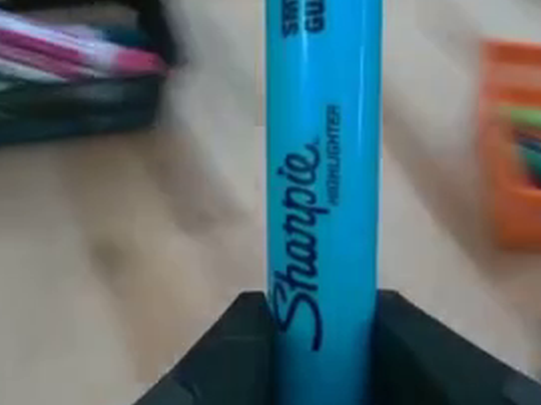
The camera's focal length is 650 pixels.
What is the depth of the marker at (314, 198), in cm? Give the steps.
True size ≈ 1.5 cm
Opposite edges: (268, 198), (378, 198)
Size in pixels = 378 - 268 = 110 px
Depth = focal length * true size / size in pixels = 650 * 1.5 / 110 = 8.9 cm
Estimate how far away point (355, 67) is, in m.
0.087
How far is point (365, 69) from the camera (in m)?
0.088
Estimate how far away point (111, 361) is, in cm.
28.3
